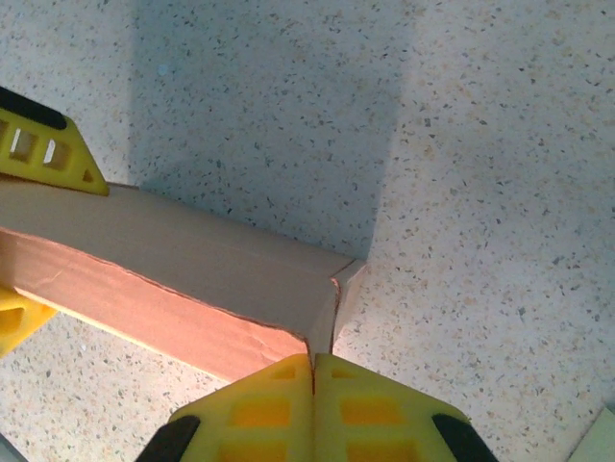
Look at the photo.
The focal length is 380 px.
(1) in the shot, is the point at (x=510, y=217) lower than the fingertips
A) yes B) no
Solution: B
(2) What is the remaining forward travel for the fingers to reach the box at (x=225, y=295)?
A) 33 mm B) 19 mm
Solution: B
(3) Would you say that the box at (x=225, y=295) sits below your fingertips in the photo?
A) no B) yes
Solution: A
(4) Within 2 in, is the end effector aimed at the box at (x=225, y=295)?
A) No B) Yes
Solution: B
